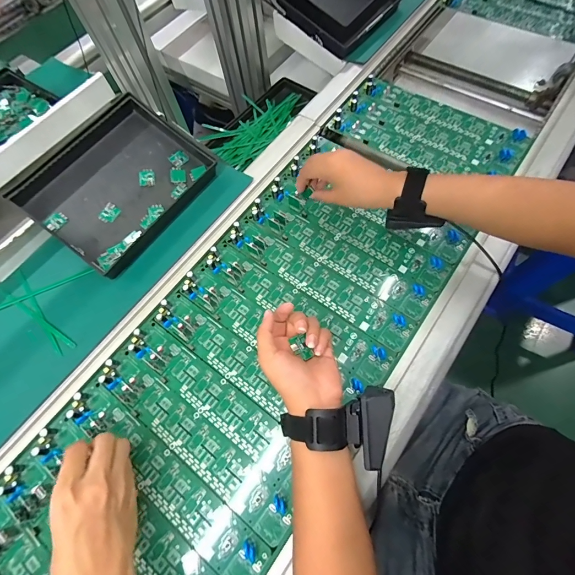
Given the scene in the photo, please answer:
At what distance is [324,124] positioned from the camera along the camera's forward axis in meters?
0.549

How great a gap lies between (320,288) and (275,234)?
10.6cm

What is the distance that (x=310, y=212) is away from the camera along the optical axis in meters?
0.484

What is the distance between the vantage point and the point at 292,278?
44.6 cm

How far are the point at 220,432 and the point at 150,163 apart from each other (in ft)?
1.291

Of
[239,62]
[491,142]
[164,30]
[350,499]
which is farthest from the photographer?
[164,30]

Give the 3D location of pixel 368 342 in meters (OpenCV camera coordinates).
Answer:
(0.098, 0.067, 0.402)

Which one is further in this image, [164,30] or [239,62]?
[164,30]

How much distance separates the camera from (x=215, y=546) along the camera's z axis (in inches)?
13.13

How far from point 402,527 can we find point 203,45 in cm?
102.1

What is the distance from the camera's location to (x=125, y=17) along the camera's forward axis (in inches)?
17.23

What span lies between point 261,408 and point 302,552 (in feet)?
0.456

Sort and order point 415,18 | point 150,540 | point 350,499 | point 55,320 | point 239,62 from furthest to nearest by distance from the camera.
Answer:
point 239,62 > point 415,18 > point 55,320 > point 150,540 > point 350,499

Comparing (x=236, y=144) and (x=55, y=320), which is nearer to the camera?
(x=55, y=320)

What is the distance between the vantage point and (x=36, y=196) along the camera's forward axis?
1.493 feet

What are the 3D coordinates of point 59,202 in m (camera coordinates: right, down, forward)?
(-0.322, -0.120, 0.470)

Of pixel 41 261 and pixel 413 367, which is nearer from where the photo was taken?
pixel 413 367

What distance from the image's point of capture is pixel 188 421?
383 millimetres

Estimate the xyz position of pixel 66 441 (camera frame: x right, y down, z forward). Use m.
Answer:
(-0.260, 0.182, 0.391)

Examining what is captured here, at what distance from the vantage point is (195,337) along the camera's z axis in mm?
422

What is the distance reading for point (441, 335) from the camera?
1.262ft

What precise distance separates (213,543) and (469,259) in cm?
43.4

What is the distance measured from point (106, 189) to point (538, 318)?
1188mm
